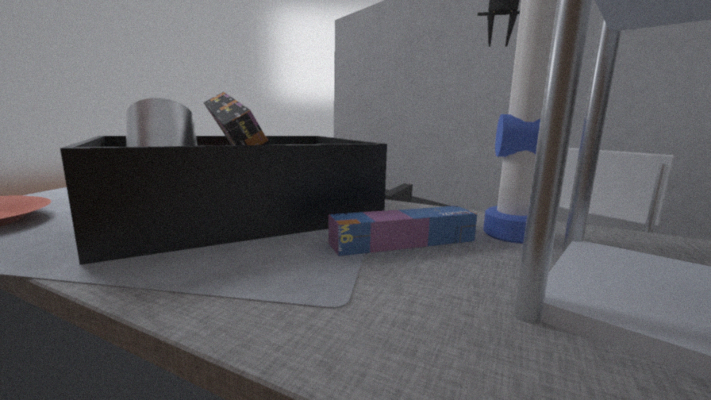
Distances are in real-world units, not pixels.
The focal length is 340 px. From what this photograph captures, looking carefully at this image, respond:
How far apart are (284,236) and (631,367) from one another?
0.363 metres

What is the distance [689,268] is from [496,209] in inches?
8.14

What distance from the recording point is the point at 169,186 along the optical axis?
380 mm

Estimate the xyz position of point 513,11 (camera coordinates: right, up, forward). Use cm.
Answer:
(33.6, 40.2, 73.0)

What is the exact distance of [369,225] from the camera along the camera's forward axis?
396 millimetres

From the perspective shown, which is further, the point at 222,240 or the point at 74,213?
the point at 222,240

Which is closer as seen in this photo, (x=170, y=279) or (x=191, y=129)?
(x=170, y=279)

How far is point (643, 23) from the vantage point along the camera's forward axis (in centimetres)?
34.0

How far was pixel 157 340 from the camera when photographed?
24.6 centimetres

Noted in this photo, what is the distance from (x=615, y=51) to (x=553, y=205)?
0.799 ft

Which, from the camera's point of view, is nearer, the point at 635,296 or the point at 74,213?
the point at 635,296

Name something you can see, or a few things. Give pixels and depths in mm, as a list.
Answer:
- box (236, 121): 415 mm

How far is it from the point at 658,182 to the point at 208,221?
1.428m

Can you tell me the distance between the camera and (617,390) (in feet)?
0.672

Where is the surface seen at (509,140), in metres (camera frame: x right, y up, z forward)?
(0.197, 0.076, 0.436)

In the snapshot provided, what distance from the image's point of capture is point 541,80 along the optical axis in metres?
0.422

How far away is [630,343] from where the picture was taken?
238mm

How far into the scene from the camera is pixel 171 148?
374 mm
